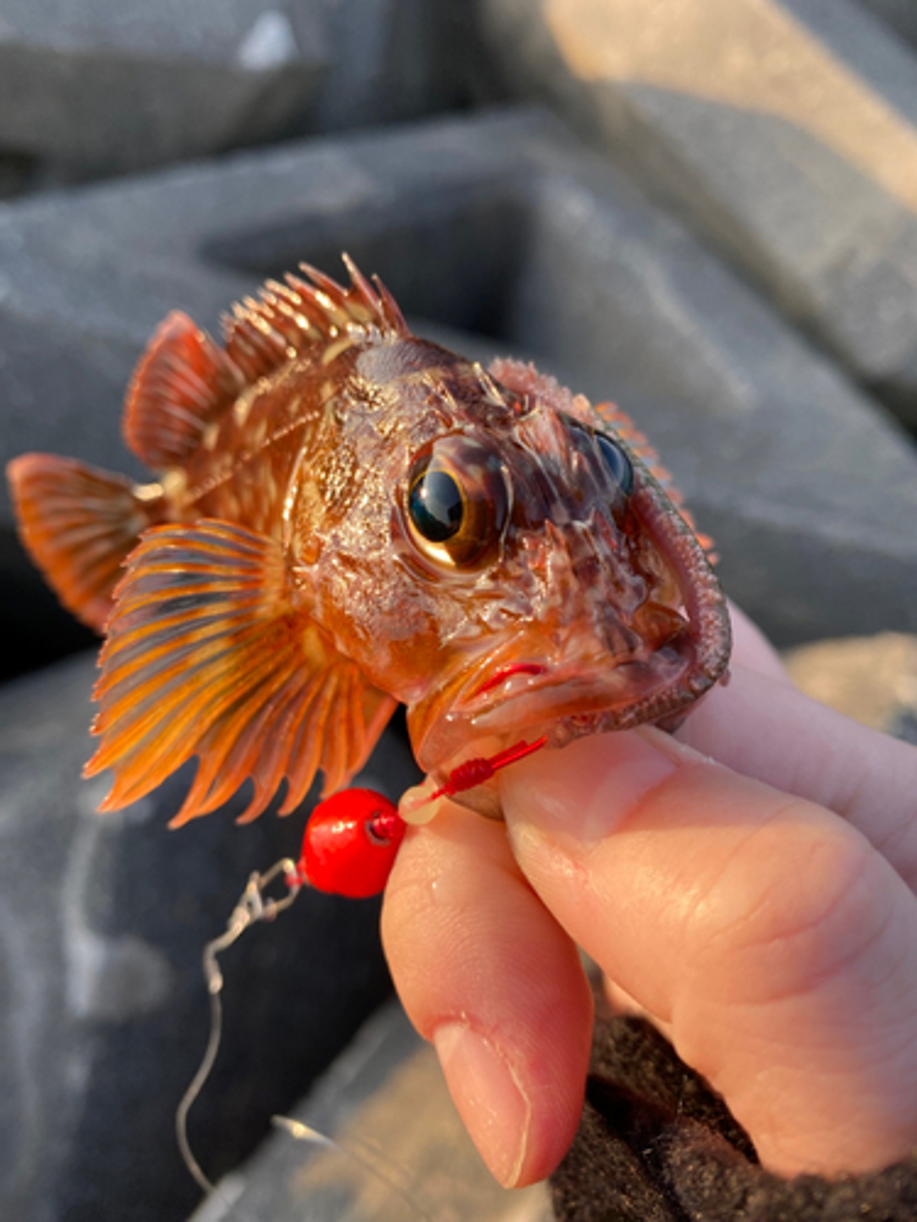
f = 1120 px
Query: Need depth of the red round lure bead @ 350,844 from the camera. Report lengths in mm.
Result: 101
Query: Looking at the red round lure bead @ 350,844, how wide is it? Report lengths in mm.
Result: 10
